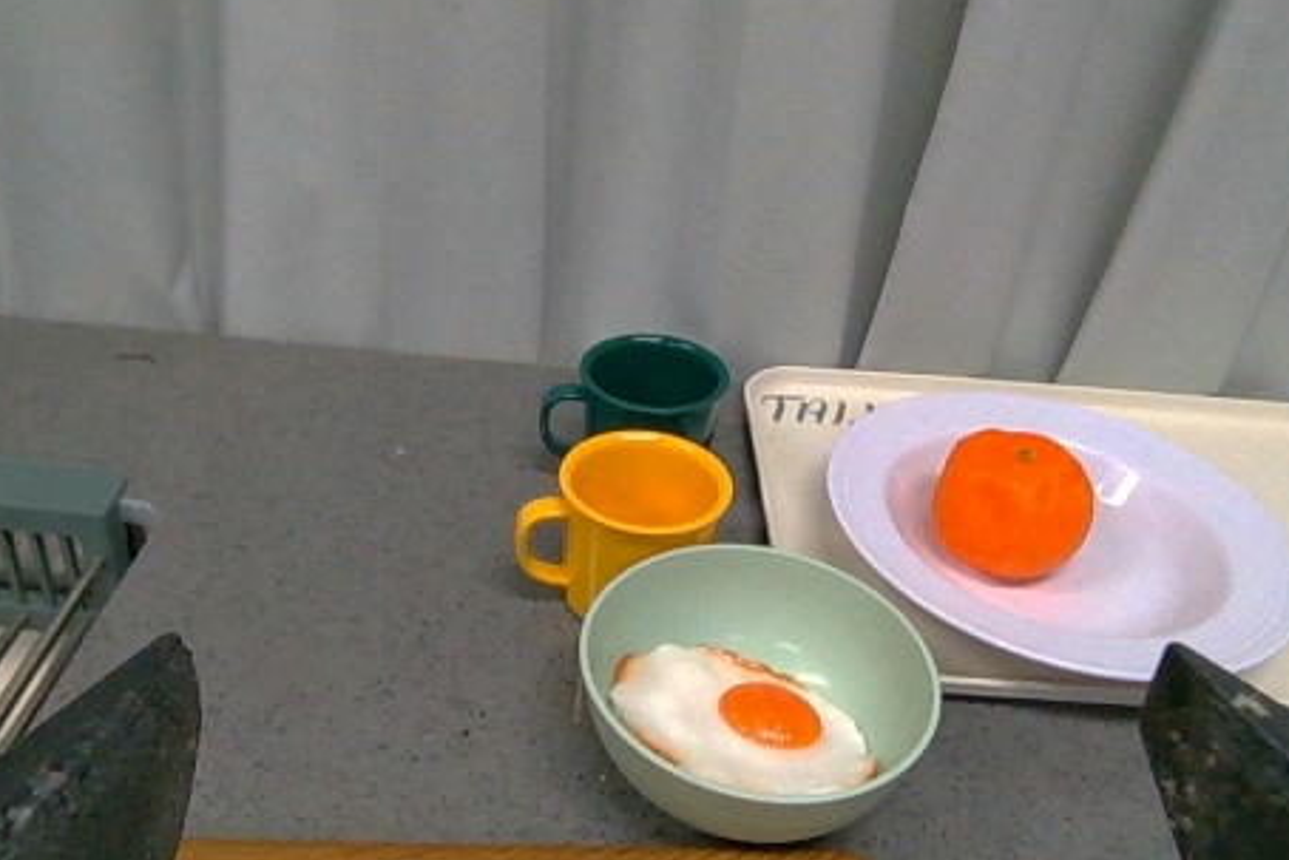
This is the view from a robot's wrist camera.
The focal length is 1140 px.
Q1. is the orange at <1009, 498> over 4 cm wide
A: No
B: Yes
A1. B

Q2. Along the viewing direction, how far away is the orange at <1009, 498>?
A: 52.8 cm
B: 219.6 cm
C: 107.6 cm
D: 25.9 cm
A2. A

